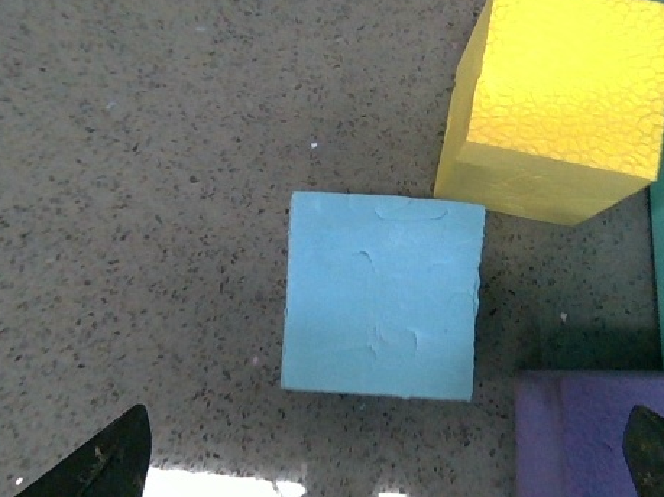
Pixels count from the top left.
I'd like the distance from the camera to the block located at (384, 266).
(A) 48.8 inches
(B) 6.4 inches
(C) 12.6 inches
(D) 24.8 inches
B
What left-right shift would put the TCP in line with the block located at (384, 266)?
right 0.3 inches
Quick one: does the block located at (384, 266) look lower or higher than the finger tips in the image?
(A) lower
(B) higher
B
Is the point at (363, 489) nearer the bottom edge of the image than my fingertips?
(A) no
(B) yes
B
